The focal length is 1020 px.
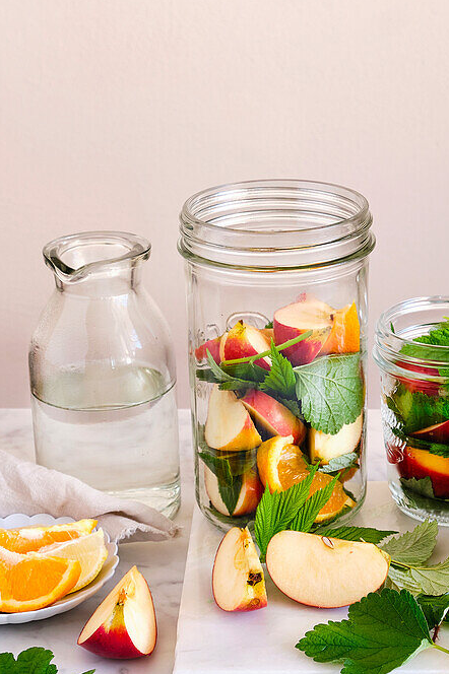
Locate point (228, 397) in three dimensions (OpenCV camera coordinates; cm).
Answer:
(0, 5, 82)

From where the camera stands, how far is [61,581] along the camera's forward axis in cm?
77

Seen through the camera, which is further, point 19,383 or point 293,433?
point 19,383

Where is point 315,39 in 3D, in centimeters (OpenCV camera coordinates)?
(14, -46, 157)

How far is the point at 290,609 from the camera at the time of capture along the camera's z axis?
2.50 feet

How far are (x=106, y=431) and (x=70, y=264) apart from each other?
0.15 m

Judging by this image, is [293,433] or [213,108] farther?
[213,108]

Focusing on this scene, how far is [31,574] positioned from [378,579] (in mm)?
257

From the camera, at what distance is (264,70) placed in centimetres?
158

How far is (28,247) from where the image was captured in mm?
1687

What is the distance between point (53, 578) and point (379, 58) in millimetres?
1075

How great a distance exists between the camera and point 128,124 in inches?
63.7

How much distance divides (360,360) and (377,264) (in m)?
0.86

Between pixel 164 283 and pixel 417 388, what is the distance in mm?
909

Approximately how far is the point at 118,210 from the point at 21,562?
0.95 meters

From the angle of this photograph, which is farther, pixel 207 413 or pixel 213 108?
pixel 213 108

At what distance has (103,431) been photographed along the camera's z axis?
2.96 feet

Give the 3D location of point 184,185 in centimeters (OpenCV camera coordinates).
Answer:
(-6, -24, 164)

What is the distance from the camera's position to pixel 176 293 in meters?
1.69

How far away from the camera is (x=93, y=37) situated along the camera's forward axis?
1580mm

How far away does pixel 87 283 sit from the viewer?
0.88 m
